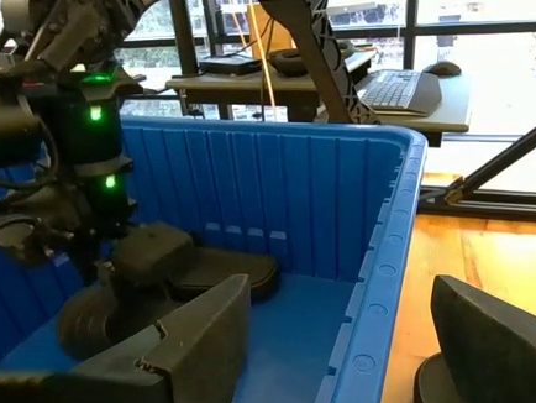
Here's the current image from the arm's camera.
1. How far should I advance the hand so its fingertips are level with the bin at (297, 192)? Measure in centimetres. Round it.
The bin at (297, 192) is 27 centimetres ahead.
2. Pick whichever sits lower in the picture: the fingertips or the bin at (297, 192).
In the picture, the fingertips appear lower than the bin at (297, 192).
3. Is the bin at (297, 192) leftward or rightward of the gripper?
For the bin at (297, 192), it's left.
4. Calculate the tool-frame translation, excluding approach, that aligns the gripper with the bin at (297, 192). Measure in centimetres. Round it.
You'd move 2 centimetres left and 4 centimetres down.
